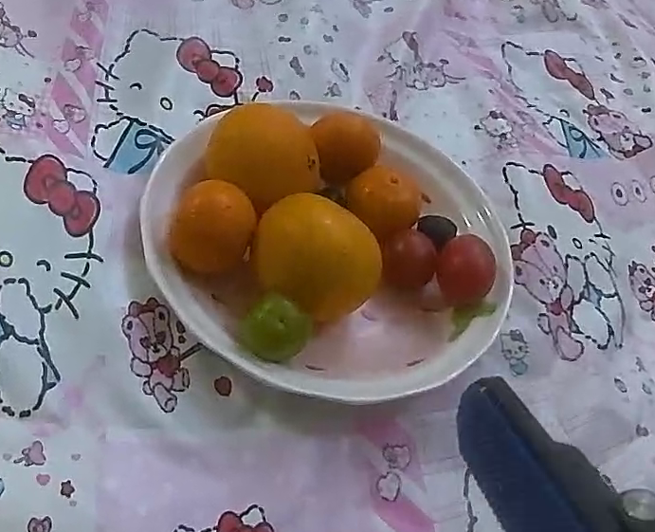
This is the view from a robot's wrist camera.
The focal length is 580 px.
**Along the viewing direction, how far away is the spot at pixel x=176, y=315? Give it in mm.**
240

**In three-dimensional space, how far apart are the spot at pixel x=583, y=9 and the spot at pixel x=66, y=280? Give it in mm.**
574

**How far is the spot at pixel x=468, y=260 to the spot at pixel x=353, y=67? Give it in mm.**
187

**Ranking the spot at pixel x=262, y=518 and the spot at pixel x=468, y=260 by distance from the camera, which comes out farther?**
spot at pixel x=468, y=260

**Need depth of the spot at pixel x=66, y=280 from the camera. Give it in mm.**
244

